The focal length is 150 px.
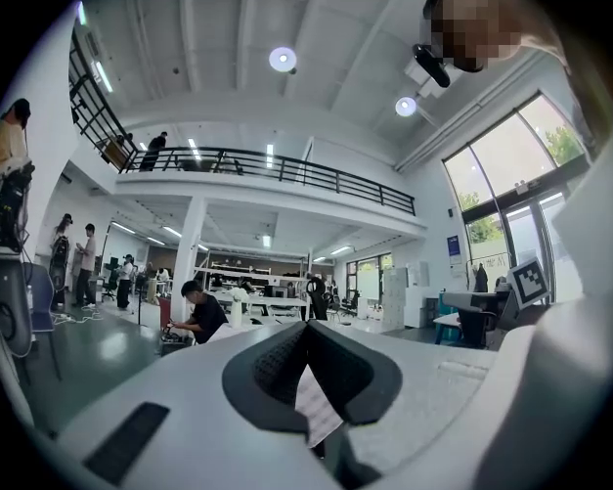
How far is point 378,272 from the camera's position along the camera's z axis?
4990 millimetres

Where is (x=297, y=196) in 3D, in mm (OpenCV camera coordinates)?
(-160, -891, 2608)

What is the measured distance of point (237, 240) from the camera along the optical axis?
525.7cm

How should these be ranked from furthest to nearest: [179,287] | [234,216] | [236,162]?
[234,216] → [236,162] → [179,287]

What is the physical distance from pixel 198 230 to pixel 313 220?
2.435 m

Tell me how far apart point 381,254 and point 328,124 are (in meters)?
4.547

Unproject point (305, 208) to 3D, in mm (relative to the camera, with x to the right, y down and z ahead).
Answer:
(-18, -650, 2604)

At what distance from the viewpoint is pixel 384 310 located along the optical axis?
3.905 meters

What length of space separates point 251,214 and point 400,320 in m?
4.732

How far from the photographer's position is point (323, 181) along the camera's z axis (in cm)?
309.0

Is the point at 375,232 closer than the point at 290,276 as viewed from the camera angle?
No

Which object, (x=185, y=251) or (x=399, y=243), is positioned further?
(x=399, y=243)

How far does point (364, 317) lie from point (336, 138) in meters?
5.971

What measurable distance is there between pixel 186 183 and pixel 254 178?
130.4 centimetres

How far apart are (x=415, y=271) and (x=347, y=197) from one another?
263.2cm

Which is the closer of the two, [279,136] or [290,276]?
[290,276]

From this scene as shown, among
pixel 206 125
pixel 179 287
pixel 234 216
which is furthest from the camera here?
pixel 206 125

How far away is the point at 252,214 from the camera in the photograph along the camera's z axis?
340.2cm

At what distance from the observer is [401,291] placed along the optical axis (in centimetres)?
350.3

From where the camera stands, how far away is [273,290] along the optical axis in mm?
3053

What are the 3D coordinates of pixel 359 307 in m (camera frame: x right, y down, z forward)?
(2.008, 2.386, 5.196)

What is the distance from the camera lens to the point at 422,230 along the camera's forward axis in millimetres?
3370

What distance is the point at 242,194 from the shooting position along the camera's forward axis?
2.379 meters
